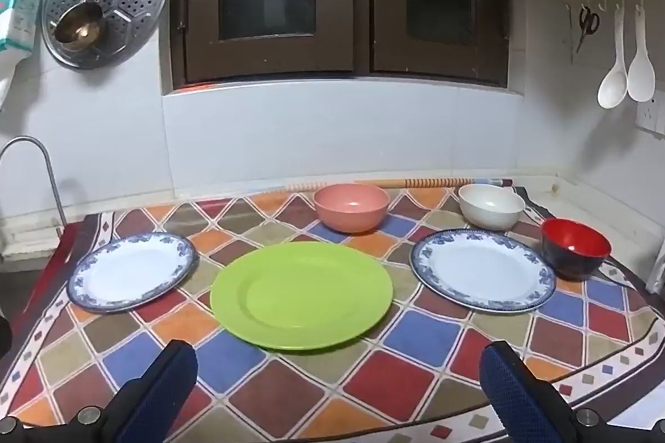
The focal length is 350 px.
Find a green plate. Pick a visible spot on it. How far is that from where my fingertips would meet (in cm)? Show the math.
Where the fingertips would meet: pixel (341, 333), depth ~ 12.9 cm
Green plate: pixel (306, 295), depth ~ 40.1 cm
Ahead = object depth - fingertip depth = 40.1 - 12.9 = 27.2 cm
Right of the fingertips ~ -3.9 cm
Down from the fingertips ~ 3.0 cm
Distance = sqrt(ahead**2 + right**2 + down**2) = sqrt(27.2**2 + (-3.9)**2 + 3.0**2) = 27.6 cm
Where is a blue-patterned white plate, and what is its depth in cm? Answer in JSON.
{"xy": [480, 269], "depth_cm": 44.8}
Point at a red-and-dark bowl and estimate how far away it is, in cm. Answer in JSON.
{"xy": [567, 257], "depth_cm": 38.2}
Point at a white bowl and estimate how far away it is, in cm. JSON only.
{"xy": [501, 214], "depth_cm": 51.2}
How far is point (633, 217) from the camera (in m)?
0.522
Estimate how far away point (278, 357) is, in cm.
31.5
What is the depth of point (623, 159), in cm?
53.4
